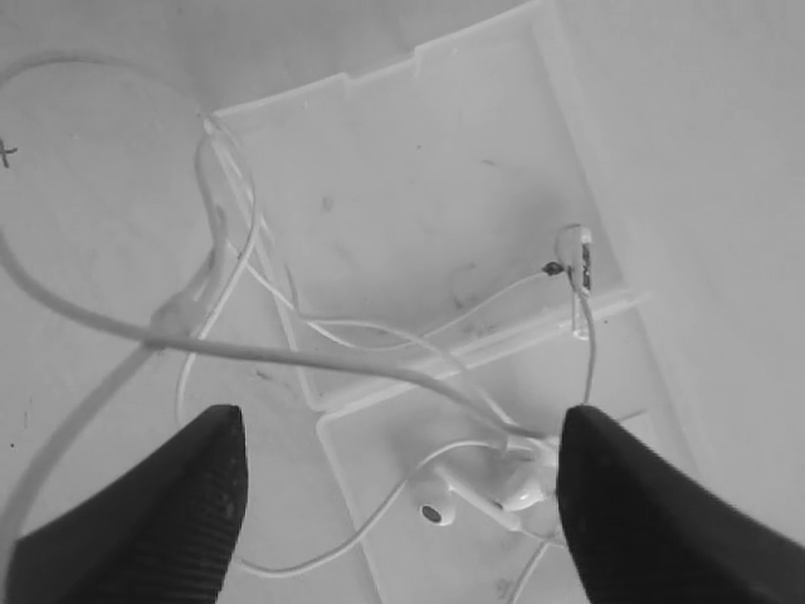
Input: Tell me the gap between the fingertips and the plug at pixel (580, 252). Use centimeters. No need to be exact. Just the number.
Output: 11
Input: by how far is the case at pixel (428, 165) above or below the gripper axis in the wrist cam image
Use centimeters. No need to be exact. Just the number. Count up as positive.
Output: 4
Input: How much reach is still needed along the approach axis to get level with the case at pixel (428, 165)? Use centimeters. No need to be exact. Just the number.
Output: 11
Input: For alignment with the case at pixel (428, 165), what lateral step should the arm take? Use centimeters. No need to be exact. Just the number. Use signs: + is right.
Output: 1
